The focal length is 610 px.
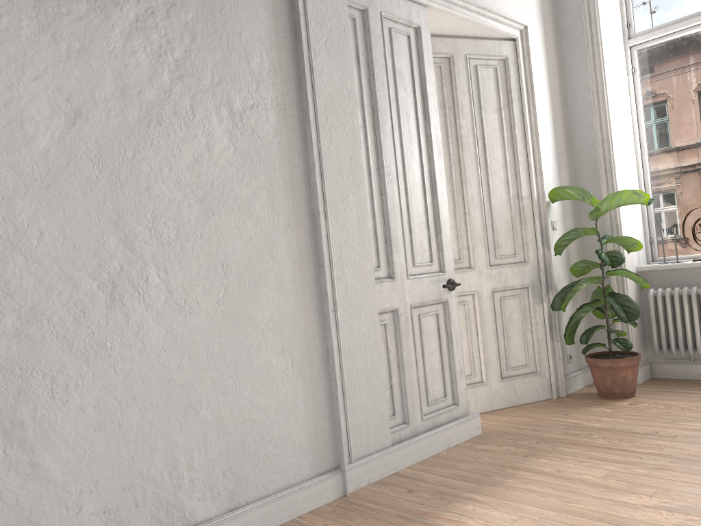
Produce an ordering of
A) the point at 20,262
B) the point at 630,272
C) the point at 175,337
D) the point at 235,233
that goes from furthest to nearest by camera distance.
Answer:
1. the point at 630,272
2. the point at 235,233
3. the point at 175,337
4. the point at 20,262

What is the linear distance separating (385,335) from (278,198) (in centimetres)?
105

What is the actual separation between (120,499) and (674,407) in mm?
3552

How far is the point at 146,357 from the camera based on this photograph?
246 centimetres

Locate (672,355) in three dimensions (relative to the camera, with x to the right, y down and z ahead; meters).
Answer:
(2.65, 0.71, 5.00)

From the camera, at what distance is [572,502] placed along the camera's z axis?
2.73 metres

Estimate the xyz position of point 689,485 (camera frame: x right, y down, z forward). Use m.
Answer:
(1.56, 1.00, 2.79)

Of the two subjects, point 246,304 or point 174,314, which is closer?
point 174,314

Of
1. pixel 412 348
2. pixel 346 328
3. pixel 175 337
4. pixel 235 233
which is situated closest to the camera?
pixel 175 337

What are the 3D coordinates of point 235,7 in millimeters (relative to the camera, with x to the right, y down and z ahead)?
(-550, -1240, 2893)

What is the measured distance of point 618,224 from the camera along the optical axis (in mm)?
4961

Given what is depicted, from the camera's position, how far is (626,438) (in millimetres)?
3555

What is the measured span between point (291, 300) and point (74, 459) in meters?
1.18

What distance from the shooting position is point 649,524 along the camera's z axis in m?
2.44

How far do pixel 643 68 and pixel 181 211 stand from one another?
4.43 m

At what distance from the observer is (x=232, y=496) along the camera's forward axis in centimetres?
268

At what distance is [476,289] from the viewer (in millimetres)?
4514

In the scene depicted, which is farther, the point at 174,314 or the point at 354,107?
the point at 354,107

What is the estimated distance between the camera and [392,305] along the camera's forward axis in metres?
3.53

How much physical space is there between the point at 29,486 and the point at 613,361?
3.82 meters

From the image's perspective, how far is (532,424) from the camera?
4057mm

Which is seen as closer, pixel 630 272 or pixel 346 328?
pixel 346 328

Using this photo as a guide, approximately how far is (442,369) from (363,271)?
94 centimetres
